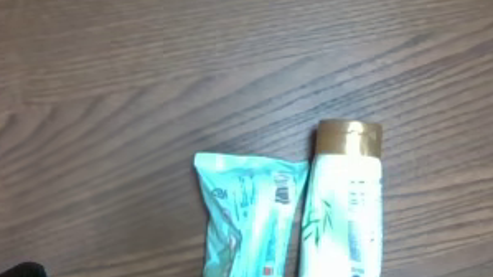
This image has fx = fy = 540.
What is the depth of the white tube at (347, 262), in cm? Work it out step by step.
Physical size: about 5.5 cm
Edge pixels: (301, 258), (379, 266)
Size in the image = sqrt((379 - 301)^2 + (266 - 258)^2) = 78 px
Depth = focal length * physical size / size in the image = 540 * 5.5 / 78 = 38.1 cm
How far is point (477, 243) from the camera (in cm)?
42.7
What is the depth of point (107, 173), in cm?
39.6
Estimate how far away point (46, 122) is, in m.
0.40
